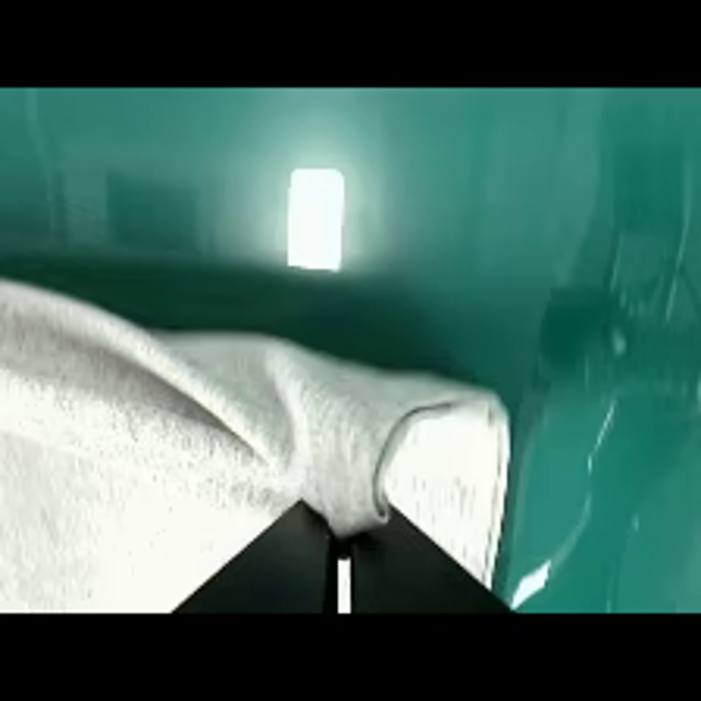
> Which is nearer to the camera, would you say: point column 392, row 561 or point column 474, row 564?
point column 392, row 561
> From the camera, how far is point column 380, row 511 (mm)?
144 millimetres
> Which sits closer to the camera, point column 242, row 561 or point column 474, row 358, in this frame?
point column 242, row 561
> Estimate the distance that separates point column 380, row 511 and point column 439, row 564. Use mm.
27 millimetres
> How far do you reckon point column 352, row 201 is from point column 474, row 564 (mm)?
119 millimetres
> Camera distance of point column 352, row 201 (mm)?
216 millimetres
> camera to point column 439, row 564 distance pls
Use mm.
118 millimetres
